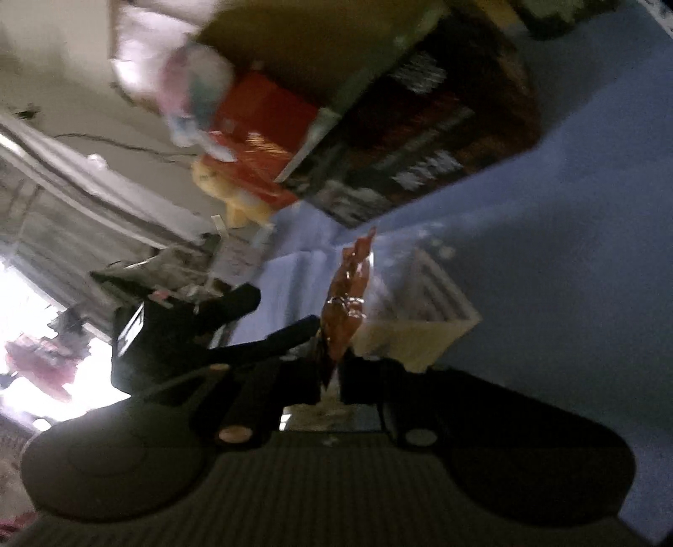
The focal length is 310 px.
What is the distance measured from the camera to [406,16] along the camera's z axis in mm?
273

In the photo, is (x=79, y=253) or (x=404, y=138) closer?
(x=404, y=138)

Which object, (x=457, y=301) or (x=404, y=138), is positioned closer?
(x=457, y=301)

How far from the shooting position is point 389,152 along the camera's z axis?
0.632ft

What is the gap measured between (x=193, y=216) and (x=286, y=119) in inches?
21.33

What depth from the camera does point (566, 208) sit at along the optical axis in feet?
0.342

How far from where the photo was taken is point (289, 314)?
1.095ft

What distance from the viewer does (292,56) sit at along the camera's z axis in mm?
391

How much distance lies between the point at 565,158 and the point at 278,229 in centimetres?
50.4

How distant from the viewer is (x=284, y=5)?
302 millimetres

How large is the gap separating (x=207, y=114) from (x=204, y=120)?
0.011 meters

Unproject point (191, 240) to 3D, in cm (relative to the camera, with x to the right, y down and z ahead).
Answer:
(-54.0, -11.8, 115.9)

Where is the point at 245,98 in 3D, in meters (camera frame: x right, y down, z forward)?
(-0.120, -0.252, 0.402)

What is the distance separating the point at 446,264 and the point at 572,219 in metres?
0.074

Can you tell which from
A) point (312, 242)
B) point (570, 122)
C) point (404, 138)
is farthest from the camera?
point (312, 242)

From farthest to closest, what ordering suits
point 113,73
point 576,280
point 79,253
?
point 79,253
point 113,73
point 576,280

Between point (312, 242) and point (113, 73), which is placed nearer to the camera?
point (312, 242)

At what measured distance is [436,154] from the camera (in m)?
0.176

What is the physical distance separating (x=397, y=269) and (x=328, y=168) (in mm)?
95

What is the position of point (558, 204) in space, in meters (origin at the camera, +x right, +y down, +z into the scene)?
(0.102, -0.029, 0.108)

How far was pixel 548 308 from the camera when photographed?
0.098 m

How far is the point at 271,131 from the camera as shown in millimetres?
420

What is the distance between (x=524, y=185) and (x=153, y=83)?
72.9cm
